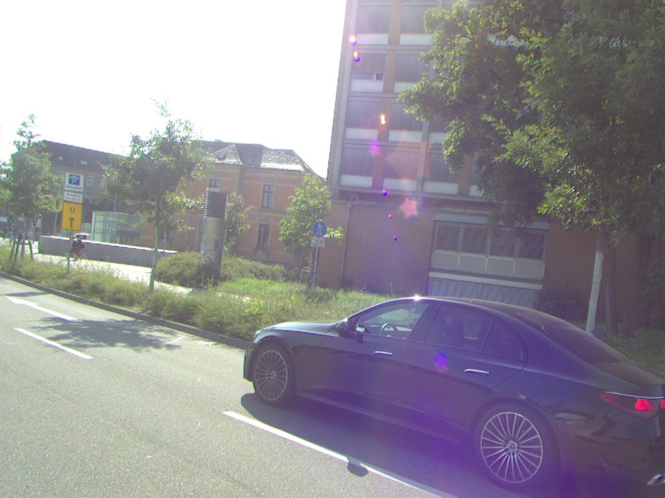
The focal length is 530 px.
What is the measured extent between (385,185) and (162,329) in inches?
1231

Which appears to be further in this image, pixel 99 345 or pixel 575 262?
pixel 575 262

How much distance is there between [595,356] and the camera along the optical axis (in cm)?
386

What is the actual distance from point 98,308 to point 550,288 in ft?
62.7

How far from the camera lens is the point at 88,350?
843 centimetres

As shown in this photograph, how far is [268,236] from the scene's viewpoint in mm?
58049

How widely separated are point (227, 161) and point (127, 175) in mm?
46398

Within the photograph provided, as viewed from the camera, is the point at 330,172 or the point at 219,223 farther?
the point at 330,172

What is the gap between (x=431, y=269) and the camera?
27351 mm

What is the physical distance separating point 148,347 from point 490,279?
1992 centimetres

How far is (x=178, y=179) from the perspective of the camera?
46.8ft

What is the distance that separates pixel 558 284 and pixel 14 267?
22.8 meters

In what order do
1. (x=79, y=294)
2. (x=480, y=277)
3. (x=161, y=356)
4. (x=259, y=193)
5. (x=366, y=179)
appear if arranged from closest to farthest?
(x=161, y=356) → (x=79, y=294) → (x=480, y=277) → (x=366, y=179) → (x=259, y=193)

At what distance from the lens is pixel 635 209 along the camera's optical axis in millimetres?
5949

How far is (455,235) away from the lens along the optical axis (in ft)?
88.6

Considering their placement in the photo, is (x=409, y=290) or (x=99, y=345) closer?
(x=99, y=345)

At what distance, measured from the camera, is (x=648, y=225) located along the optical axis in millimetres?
5785

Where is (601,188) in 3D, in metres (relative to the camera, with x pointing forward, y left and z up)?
(6.74, -3.60, 0.80)

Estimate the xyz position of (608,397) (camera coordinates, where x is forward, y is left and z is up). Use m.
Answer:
(3.70, -2.09, -1.08)

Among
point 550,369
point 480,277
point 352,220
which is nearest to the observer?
point 550,369

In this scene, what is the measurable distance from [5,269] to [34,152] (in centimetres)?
461

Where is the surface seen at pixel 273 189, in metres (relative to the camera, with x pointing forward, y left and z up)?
(58.31, 5.96, 6.01)

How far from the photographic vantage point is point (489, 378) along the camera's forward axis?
4.30 m
